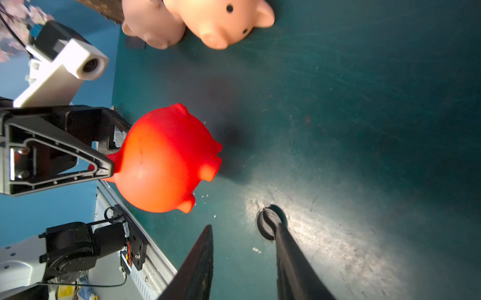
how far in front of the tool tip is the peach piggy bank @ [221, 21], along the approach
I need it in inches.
6.5 inches

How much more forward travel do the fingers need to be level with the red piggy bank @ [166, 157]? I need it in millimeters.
72 millimeters

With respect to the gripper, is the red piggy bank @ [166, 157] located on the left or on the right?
left

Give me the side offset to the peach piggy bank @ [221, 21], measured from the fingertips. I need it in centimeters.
2.3 centimeters to the left

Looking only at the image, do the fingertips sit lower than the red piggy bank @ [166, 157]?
yes

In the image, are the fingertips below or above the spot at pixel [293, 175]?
below

